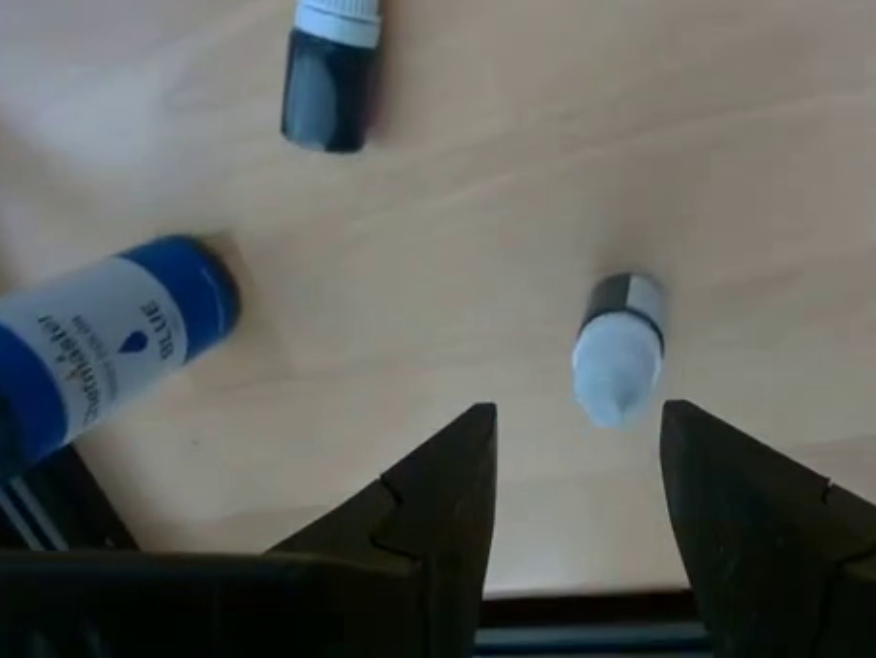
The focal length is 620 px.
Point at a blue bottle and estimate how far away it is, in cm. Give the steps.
Location: (77, 364)
Edge pixels: (17, 294), (73, 436)
Apparent span = √((73 - 17)² + (436 - 294)²) = 153 px
True span ≈ 3.2 cm
Distance = focal length × true span / apparent span = 620 × 3.2 / 153 = 13.0 cm
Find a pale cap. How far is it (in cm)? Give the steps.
Location: (622, 343)
Edge pixels: (617, 312), (617, 425)
Apparent span = 425 - 312 = 113 px
True span ≈ 2.5 cm
Distance = focal length × true span / apparent span = 620 × 2.5 / 113 = 13.7 cm
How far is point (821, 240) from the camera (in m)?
0.14
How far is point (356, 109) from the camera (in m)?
0.14
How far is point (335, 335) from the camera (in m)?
0.18
